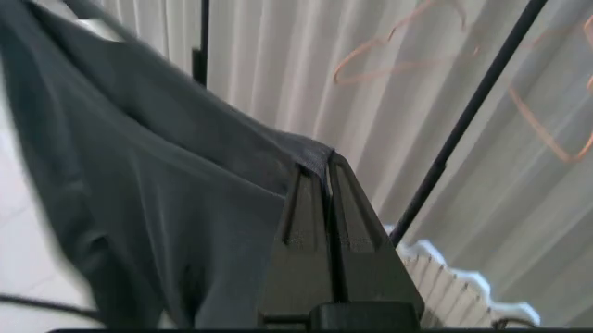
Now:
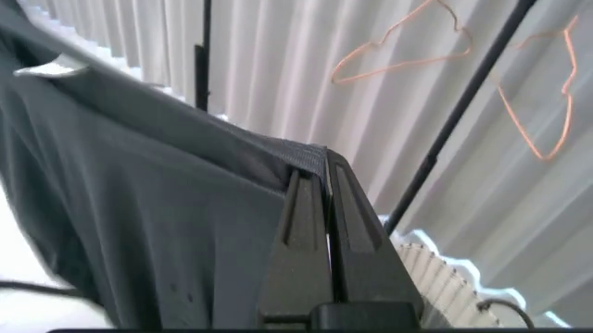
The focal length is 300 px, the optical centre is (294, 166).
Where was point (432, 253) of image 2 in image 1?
[441, 267]
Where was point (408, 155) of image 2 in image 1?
[413, 162]
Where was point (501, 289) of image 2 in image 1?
[514, 303]
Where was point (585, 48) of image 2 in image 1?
out of view
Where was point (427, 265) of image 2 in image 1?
[436, 278]
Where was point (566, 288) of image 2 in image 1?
[586, 304]
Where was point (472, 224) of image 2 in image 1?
[482, 234]
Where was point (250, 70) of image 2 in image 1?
[251, 75]
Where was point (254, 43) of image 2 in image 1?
[255, 47]
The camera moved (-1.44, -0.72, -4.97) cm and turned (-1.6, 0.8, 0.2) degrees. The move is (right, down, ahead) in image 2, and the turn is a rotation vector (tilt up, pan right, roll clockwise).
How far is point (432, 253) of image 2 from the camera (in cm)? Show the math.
In image 1: (441, 267)
Lens distortion: small
With the camera's turn undone = (441, 267) rotated by (1.6, -0.8, -0.2) degrees = (435, 257)
Disparity in y = 257 - 253 = 4 px, too small to triangulate
Depth ~ 83.5 cm
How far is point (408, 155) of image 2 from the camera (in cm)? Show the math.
In image 1: (413, 162)
Lens distortion: small
With the camera's turn undone = (413, 162) rotated by (1.6, -0.8, -0.2) degrees = (408, 153)
Disparity in y = 153 - 155 = -2 px, too small to triangulate
Depth ~ 130.1 cm
